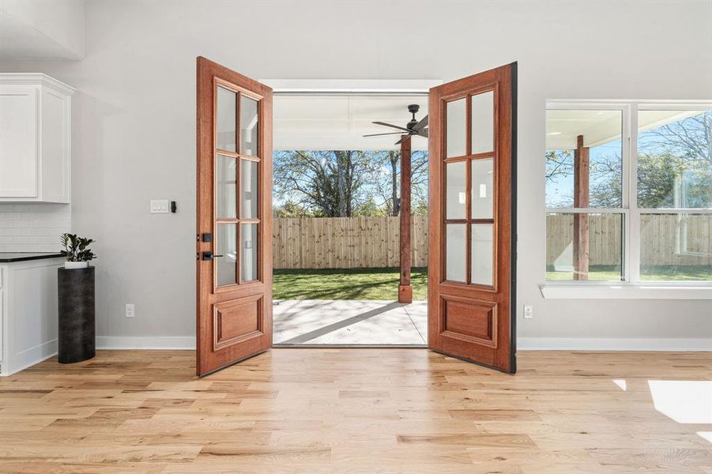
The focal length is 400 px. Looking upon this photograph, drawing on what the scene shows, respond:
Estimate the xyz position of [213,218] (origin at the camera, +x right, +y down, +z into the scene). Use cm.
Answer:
(-109, -14, 306)

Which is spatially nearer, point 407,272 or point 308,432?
point 308,432

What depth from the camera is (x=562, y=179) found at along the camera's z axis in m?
3.76

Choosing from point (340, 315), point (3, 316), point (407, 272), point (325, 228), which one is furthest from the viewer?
point (325, 228)

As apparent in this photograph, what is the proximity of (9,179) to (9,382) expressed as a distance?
5.38 ft

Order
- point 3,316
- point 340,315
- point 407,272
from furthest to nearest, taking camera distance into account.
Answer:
point 407,272, point 340,315, point 3,316

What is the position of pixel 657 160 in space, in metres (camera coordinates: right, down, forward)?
(2.85, -0.72, 3.78)

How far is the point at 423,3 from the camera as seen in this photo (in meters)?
3.66

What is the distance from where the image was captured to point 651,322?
3.71 metres

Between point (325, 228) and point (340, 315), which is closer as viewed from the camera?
point (340, 315)

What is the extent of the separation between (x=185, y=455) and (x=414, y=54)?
3.52 meters

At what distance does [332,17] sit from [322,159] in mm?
7073

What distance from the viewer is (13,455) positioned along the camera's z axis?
6.48ft

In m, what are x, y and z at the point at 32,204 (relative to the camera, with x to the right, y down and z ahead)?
(-2.95, -0.30, 3.64)

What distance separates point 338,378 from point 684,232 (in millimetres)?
3496

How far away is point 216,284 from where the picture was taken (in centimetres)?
313

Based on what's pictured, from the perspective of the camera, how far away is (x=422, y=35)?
3.67 m

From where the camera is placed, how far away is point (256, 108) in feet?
11.5

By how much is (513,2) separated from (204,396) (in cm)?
414

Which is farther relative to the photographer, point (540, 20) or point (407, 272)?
point (407, 272)

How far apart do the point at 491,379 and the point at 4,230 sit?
4.40 m

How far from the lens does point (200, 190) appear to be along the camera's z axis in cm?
295

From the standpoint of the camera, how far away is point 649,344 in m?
3.69
